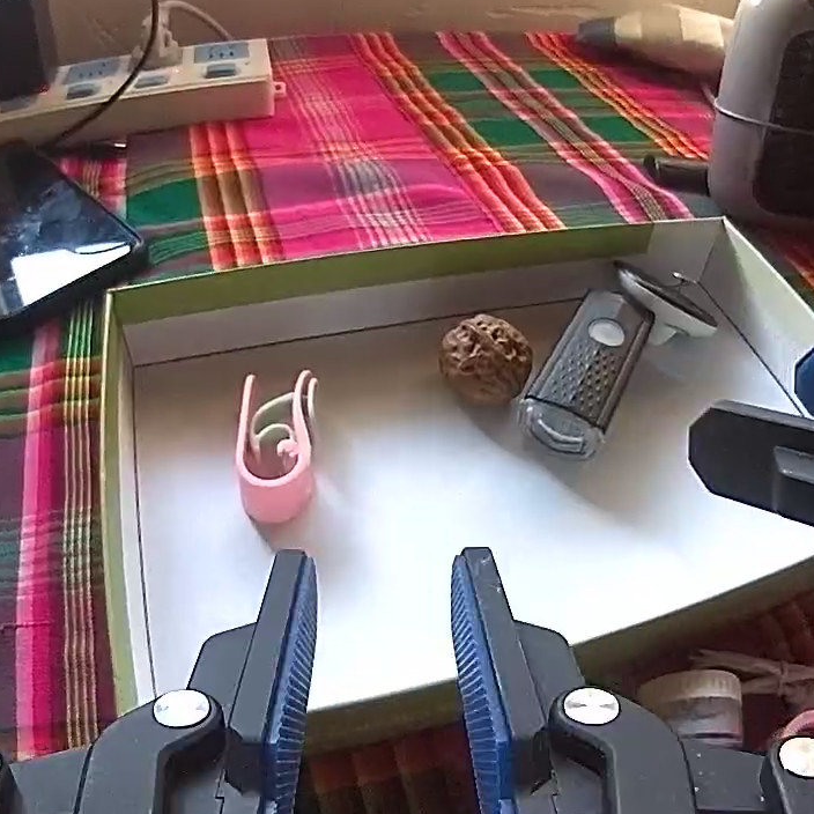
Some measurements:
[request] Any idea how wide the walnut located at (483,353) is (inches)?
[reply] 1.2
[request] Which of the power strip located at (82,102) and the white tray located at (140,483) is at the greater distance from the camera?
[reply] power strip
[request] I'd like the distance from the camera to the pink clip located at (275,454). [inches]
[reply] 8.2
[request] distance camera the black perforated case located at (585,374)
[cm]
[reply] 21.7
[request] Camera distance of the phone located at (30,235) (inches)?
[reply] 11.3
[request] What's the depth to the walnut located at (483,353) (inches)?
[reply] 8.8
